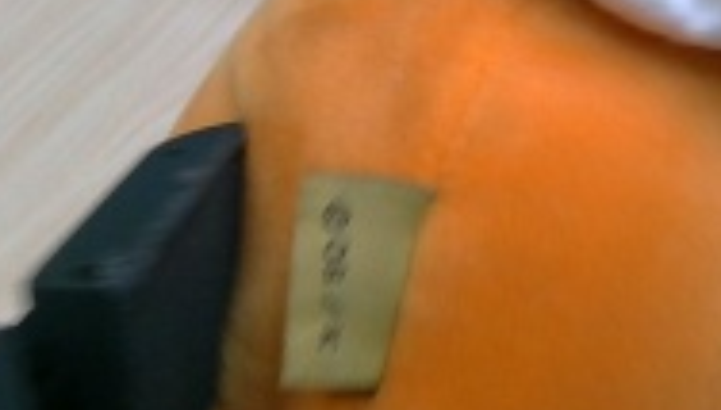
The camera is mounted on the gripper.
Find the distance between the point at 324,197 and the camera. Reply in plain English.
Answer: The distance from the camera to the point at 324,197 comes out to 90 millimetres.
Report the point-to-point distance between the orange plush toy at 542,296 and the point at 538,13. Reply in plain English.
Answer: Measured point to point, the orange plush toy at 542,296 and the point at 538,13 are 29 millimetres apart.
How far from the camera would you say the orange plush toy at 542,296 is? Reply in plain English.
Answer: The range from the camera to the orange plush toy at 542,296 is 83 millimetres.
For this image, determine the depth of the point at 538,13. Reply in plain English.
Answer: The depth of the point at 538,13 is 85 millimetres.
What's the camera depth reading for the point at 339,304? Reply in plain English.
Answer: The distance from the camera to the point at 339,304 comes out to 82 millimetres.
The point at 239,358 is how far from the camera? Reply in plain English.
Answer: From the look of it, the point at 239,358 is 85 millimetres from the camera.
